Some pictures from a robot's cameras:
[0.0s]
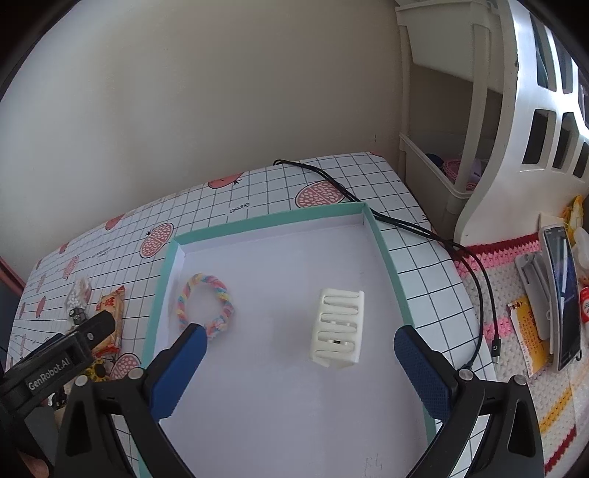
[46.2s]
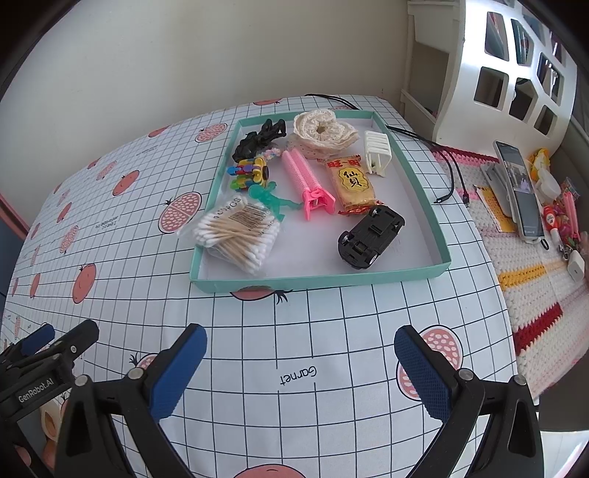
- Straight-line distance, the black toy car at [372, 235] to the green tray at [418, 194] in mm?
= 89
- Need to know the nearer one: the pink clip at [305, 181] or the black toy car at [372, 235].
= black toy car
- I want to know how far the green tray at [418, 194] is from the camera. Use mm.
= 217
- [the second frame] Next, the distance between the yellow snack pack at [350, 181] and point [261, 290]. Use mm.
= 143
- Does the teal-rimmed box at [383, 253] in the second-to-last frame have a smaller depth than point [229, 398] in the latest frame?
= no
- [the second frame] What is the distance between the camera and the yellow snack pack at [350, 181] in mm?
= 221
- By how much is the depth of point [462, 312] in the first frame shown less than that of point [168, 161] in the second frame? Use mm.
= 171
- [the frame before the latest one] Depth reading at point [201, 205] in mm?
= 331
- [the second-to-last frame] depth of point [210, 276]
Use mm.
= 216
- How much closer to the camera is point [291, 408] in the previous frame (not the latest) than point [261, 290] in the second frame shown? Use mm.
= 54
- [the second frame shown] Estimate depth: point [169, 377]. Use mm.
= 66
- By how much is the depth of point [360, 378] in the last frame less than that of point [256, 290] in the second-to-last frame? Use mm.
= 59
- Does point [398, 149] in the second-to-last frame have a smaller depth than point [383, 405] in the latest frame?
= no
